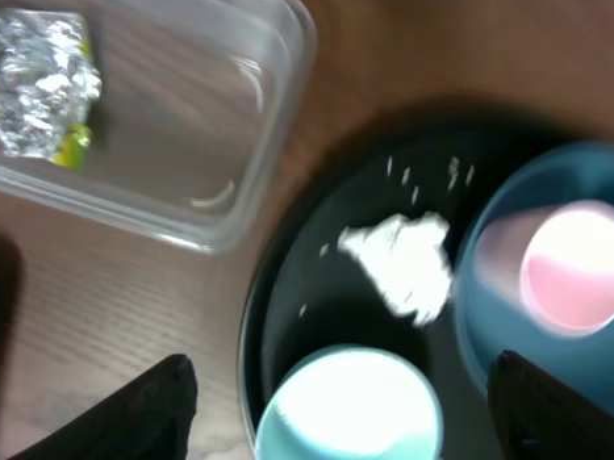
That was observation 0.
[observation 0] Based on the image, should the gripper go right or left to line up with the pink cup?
right
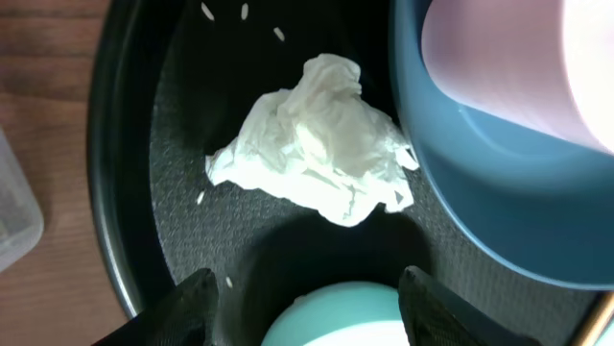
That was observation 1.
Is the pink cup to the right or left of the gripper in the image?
right
